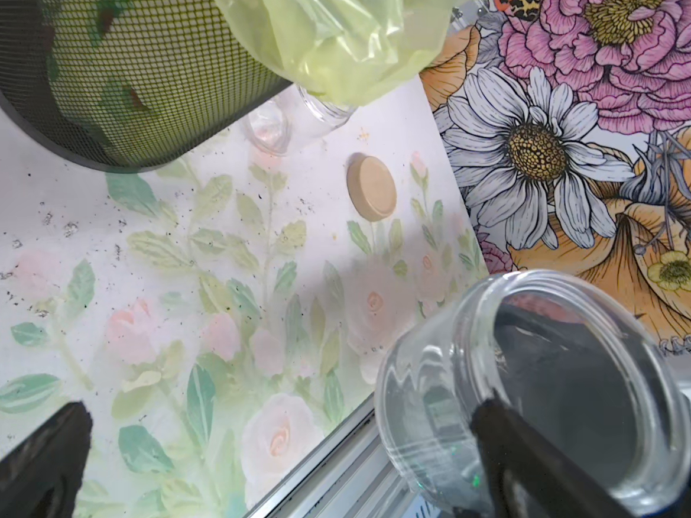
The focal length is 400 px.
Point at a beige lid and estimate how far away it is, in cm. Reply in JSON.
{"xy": [369, 178], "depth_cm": 52.6}
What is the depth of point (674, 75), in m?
0.571
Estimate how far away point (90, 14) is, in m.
0.183
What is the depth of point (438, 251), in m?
0.630
